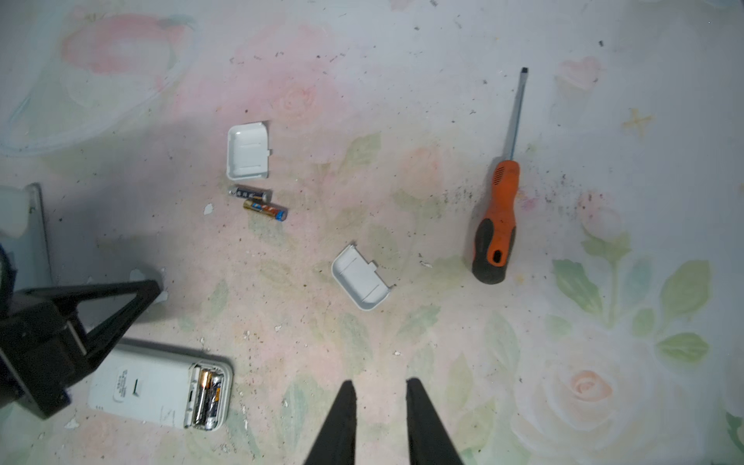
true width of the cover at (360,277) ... 3.6 cm
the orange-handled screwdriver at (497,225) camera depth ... 21.2 cm
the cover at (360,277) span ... 5.7 cm
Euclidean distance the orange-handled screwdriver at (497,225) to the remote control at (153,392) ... 33.3 cm
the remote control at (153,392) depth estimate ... 23.8 cm
